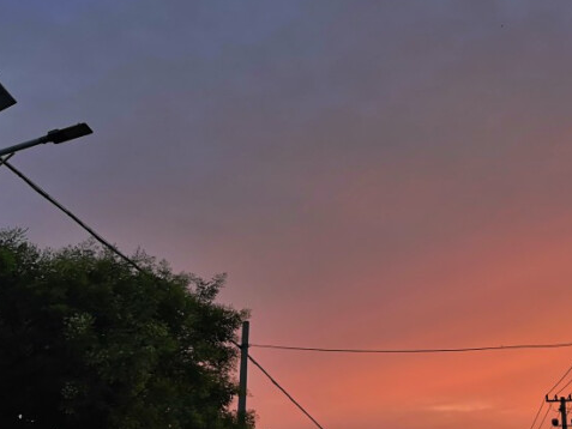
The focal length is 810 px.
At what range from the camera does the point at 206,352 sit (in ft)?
53.0

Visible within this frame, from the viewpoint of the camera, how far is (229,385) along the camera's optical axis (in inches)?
761

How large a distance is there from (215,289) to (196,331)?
2510 mm

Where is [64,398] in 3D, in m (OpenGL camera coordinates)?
(-2.65, -2.23, -9.96)

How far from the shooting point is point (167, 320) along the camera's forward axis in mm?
14856

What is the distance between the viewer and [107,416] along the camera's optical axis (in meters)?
10.1

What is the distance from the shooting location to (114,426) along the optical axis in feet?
33.4

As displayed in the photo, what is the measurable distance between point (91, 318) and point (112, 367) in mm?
745

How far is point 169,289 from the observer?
15.1 metres

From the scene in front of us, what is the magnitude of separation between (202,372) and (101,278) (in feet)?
19.3

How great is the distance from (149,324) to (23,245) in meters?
2.11

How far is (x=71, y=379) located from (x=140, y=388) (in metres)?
0.85

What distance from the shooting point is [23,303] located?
422 inches

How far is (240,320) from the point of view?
20171mm

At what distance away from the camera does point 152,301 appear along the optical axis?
11940mm

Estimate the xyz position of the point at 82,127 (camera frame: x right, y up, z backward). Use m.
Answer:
(-2.71, 1.14, -11.43)

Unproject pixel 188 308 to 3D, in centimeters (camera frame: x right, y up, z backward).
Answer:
(-182, -181, -1556)
